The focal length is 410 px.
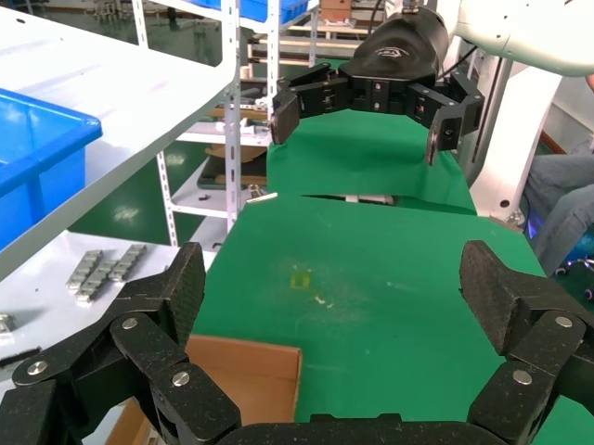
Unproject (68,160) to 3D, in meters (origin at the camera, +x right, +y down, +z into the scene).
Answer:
(-0.190, -0.051, 0.337)

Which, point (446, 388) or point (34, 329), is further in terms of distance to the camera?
point (34, 329)

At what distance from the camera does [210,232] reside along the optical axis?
206.5 centimetres

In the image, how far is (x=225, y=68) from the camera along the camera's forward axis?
704 mm

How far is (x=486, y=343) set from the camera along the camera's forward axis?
59.0 centimetres

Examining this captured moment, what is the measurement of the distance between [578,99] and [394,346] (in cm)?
367.8

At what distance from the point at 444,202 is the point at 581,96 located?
9.096 ft

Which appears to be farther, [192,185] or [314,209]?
[192,185]

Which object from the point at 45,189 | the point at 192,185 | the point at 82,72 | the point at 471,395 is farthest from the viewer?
the point at 192,185

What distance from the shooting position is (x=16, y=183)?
0.911ft

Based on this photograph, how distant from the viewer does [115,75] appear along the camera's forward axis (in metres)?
0.640

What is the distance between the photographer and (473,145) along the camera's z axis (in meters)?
1.906

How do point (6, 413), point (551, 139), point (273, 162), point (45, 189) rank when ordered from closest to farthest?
point (6, 413) < point (45, 189) < point (273, 162) < point (551, 139)

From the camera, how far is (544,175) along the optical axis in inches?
76.39

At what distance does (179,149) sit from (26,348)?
2.505m

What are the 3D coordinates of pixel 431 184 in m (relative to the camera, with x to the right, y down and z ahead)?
(0.460, -0.132, 1.378)

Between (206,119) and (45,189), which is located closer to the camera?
(45,189)

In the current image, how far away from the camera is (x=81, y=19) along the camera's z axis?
16.124 ft

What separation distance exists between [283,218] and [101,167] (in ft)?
1.588

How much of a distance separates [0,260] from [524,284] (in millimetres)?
323

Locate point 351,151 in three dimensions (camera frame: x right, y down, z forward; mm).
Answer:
(186, -243, 1383)

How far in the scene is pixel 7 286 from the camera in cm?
81.6

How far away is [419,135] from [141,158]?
1.095m
